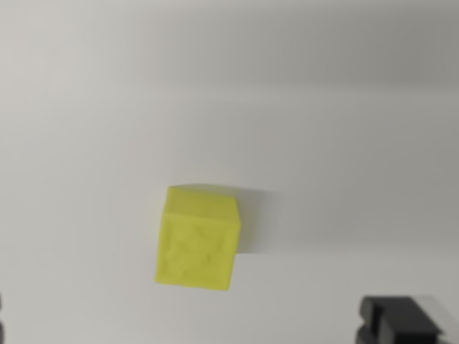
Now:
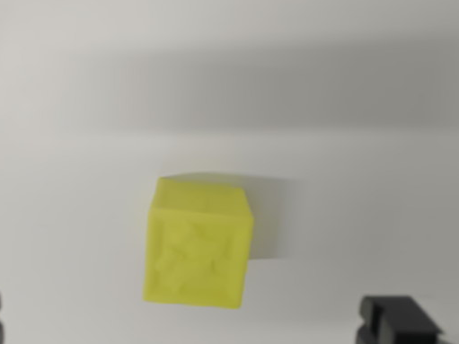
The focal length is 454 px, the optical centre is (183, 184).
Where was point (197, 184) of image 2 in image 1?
[199, 192]
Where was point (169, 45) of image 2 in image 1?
[181, 84]
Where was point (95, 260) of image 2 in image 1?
[115, 249]
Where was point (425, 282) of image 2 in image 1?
[378, 276]
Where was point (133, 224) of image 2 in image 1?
[147, 221]
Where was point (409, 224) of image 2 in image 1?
[366, 229]
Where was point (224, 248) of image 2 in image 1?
[217, 244]
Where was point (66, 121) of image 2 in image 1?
[98, 140]
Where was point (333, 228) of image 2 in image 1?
[306, 231]
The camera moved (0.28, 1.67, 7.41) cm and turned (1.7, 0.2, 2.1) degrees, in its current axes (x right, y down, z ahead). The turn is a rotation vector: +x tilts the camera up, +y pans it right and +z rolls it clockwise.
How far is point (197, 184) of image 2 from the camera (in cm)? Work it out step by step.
In image 1: (199, 192)
Lens distortion: small
Corrected for the turn = (199, 192) rotated by (-1.7, -0.2, -2.1) degrees = (198, 205)
Parallax in y = 205 - 184 = 21 px
Pixels from centre = 205 - 184 = 21 px
Depth = (focal length * move down - pixels from centre * move ahead) / parallax = (454 * 1.67 - 21 * 7.41) / 21 = (758.18 - 155.61) / 21 = 602.57 / 21 = 28.7 cm
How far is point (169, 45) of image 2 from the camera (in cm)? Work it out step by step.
In image 1: (181, 84)
Lens distortion: small
Corrected for the turn = (181, 84) rotated by (-1.7, -0.2, -2.1) degrees = (176, 98)
Parallax in y = 98 - 45 = 53 px
Pixels from centre = 98 - 184 = -86 px
Depth = (focal length * move down - pixels from centre * move ahead) / parallax = (454 * 1.67 - (-86) * 7.41) / 53 = (758.18 - (-637.26)) / 53 = 1395.44 / 53 = 26.3 cm
